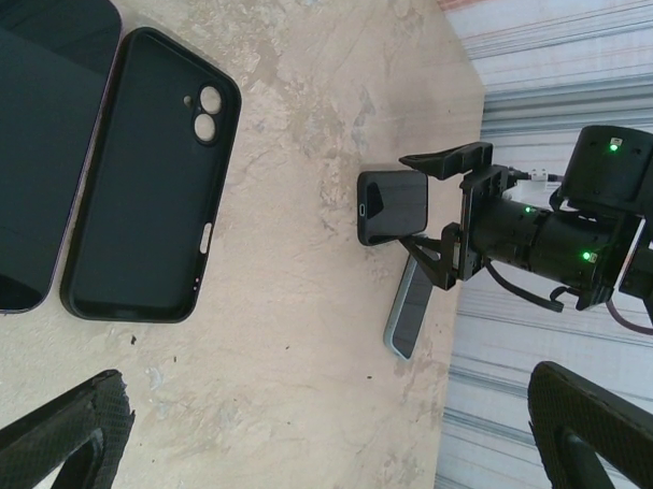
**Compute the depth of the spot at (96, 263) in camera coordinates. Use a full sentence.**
The depth of the spot at (96, 263) is 202 mm.

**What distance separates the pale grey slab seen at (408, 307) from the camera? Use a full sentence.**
The estimated depth of the pale grey slab seen at (408, 307) from the camera is 503 mm.

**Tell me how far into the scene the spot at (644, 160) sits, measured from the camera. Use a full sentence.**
The depth of the spot at (644, 160) is 303 mm.

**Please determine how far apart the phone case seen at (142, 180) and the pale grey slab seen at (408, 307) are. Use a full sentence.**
Measured point to point, the phone case seen at (142, 180) and the pale grey slab seen at (408, 307) are 362 mm apart.

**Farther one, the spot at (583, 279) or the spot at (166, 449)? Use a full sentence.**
Depth comparison of the spot at (583, 279) and the spot at (166, 449): the farther is the spot at (583, 279).

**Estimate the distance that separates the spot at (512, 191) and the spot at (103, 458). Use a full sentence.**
From the spot at (512, 191) to the spot at (103, 458) it is 415 mm.

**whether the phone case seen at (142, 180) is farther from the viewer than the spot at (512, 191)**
No.

